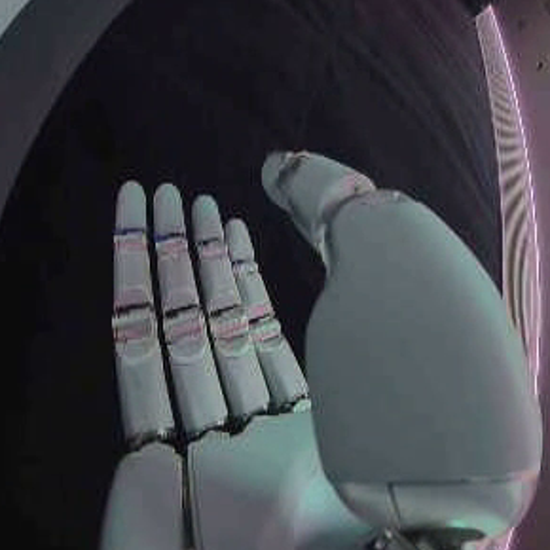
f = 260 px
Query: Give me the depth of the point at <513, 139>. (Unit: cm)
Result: 116.2 cm.
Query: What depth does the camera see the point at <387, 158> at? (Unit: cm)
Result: 84.4 cm.
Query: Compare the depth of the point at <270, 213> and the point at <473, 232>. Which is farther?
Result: The point at <473, 232>.
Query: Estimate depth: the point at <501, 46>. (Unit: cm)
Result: 126.0 cm.
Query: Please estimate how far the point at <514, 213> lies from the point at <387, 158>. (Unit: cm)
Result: 108.9 cm.
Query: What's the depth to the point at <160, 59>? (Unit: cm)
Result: 57.7 cm.
